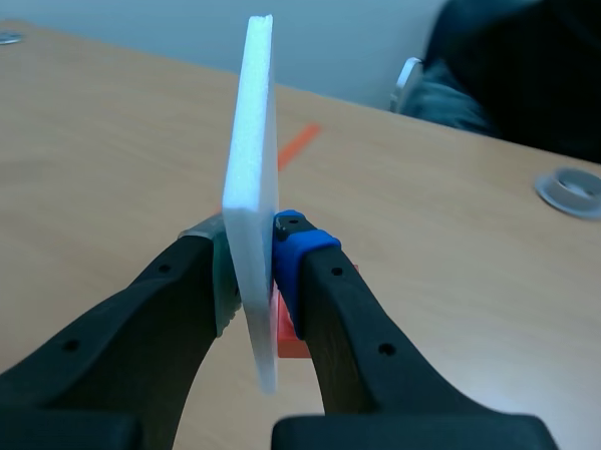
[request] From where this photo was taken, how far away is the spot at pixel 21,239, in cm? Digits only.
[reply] 36.1
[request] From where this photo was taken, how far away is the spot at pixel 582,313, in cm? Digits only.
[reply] 32.4
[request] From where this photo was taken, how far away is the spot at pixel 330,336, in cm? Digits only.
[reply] 8.0
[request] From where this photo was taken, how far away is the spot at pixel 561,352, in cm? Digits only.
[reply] 29.7
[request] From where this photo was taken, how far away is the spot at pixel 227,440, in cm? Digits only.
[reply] 24.2
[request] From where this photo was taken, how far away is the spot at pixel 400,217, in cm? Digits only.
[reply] 40.6
